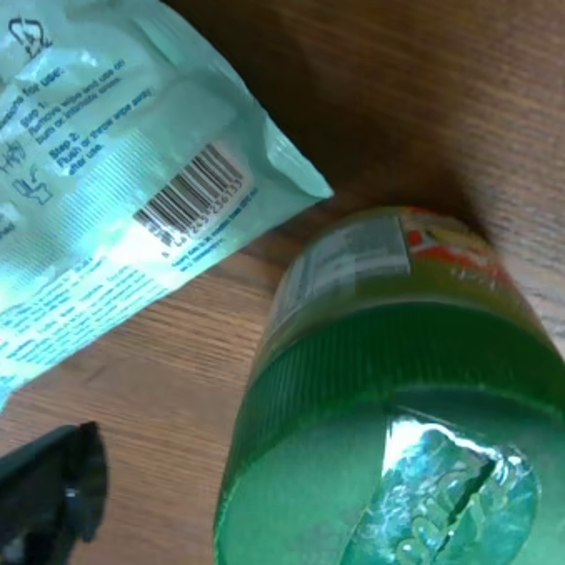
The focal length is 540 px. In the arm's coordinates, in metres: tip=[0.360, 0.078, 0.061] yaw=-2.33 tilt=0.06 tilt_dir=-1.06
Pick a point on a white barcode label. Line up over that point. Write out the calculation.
White barcode label: pixel (205, 190)
Going straight down, the gripper lands at: (349, 461)
Offset right in the image ≈ -0.031 m
Offset up in the image ≈ 0.038 m
Image right, in the arm's axes = (cos(yaw), sin(yaw)) = (cos(-2.33), sin(-2.33)) = (-0.688, -0.725)
Image up, in the arm's axes = (-sin(yaw), cos(yaw)) = (0.725, -0.688)
Move = offset right * image right + offset up * image up = -0.031 * (-0.688, -0.725) + 0.038 * (0.725, -0.688) = (0.049, -0.004) m
Target = tip + move = (0.360, 0.078) + (0.049, -0.004) = (0.409, 0.074) m
Length of the move = sqrt(0.049^2 + (-0.004)^2) = 0.049 m
Lined up before the move (within 0.02 m)? 0.049 >= 0.02, so no
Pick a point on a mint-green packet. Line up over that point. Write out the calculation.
Mint-green packet: pixel (100, 165)
Going straight down, the gripper lands at: (349, 461)
Offset right in the image ≈ -0.050 m
Offset up in the image ≈ 0.044 m
Image right, in the arm's axes = (cos(yaw), sin(yaw)) = (cos(-2.33), sin(-2.33)) = (-0.688, -0.725)
Image up, in the arm's axes = (-sin(yaw), cos(yaw)) = (0.725, -0.688)
Move = offset right * image right + offset up * image up = -0.050 * (-0.688, -0.725) + 0.044 * (0.725, -0.688) = (0.066, 0.006) m
Target = tip + move = (0.360, 0.078) + (0.066, 0.006) = (0.426, 0.084) m
Length of the move = sqrt(0.066^2 + 0.006^2) = 0.066 m
Lined up before the move (within 0.02 m)? 0.066 >= 0.02, so no
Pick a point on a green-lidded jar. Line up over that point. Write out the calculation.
Green-lidded jar: pixel (424, 455)
Going straight down, the gripper lands at: (349, 461)
Offset right in the image ≈ 0.011 m
Offset up in the image ≈ 0.015 m
Image right, in the arm's axes = (cos(yaw), sin(yaw)) = (cos(-2.33), sin(-2.33)) = (-0.688, -0.725)
Image up, in the arm's axes = (-sin(yaw), cos(yaw)) = (0.725, -0.688)
Move = offset right * image right + offset up * image up = 0.011 * (-0.688, -0.725) + 0.015 * (0.725, -0.688) = (0.003, -0.018) m
Target = tip + move = (0.360, 0.078) + (0.003, -0.018) = (0.363, 0.060) m
Length of the move = sqrt(0.003^2 + (-0.018)^2) = 0.018 m
Lined up before the move (within 0.02 m)? 0.018 < 0.02, so yes
